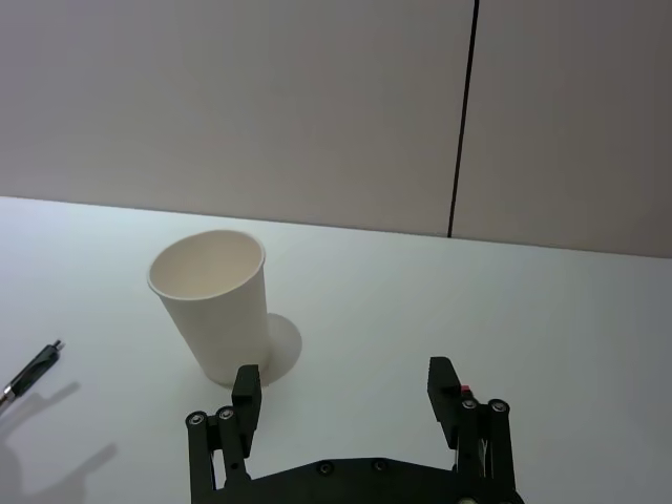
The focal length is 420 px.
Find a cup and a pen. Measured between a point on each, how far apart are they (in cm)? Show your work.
Cup: pixel (206, 278), depth ≈ 35.8 cm
Pen: pixel (38, 366), depth ≈ 37.8 cm
Difference across the image ≈ 18.2 cm
Depth difference = 37.8 - 35.8 = 2.0 cm
Distance = √(difference across the image² + depth difference²) = √(18.2² + 2.0²) = 18.3 cm
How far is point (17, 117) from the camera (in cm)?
55.7
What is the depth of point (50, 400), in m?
0.359
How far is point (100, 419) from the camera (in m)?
0.341
